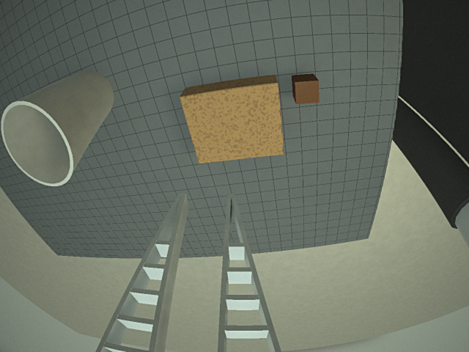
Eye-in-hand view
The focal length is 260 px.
the block at pixel (305, 89) depth along approach from the gripper tips: 4.8 in
closest to fingertips between the box at pixel (234, 119) and point (346, 33): The box at pixel (234, 119)
closer_to_gripper the cup at pixel (71, 116) vs point (101, 126): The cup at pixel (71, 116)
the block at pixel (305, 89) horizontal side vs hand: Right
